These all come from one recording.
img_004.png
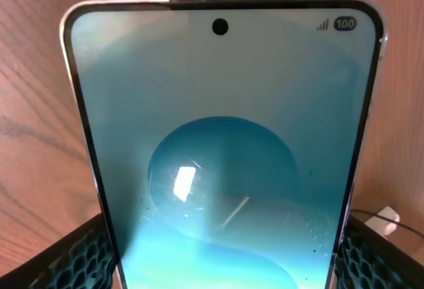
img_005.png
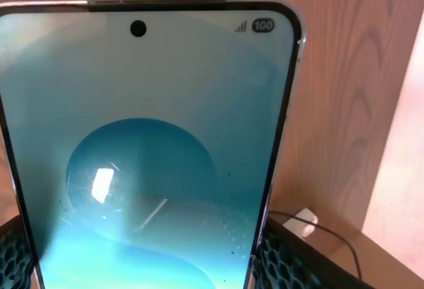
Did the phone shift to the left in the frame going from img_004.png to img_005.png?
Yes.

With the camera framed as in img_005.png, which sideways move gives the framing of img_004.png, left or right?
Left.

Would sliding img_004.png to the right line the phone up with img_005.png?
No.

